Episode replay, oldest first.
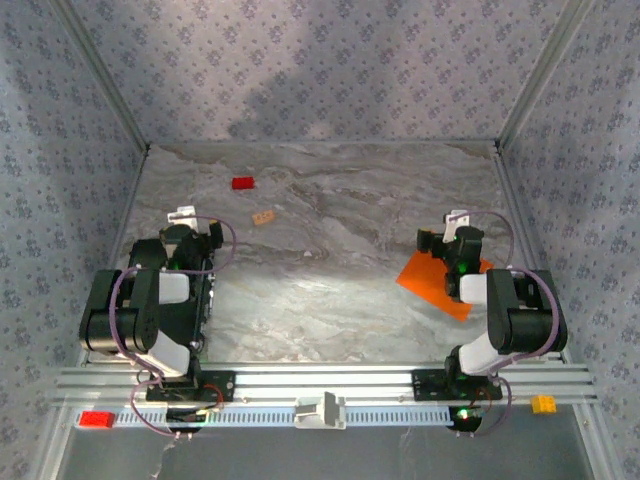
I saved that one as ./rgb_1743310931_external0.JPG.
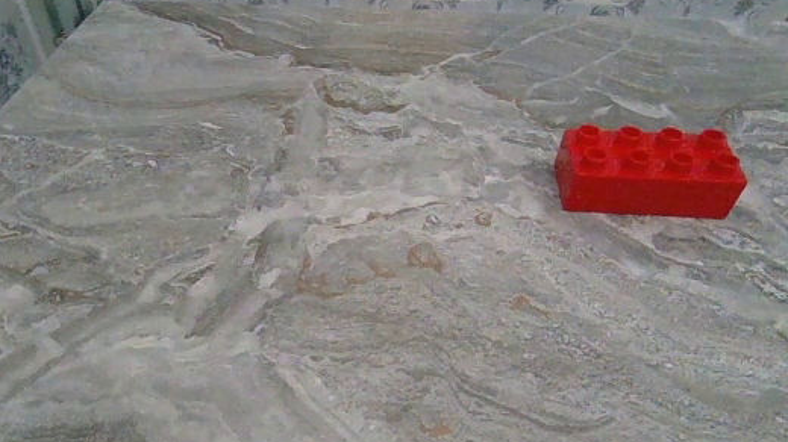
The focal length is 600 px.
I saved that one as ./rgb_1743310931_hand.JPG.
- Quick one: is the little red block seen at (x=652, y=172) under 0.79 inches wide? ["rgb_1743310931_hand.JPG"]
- Nope
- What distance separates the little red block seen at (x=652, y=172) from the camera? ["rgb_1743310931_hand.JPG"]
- Roughly 9 inches
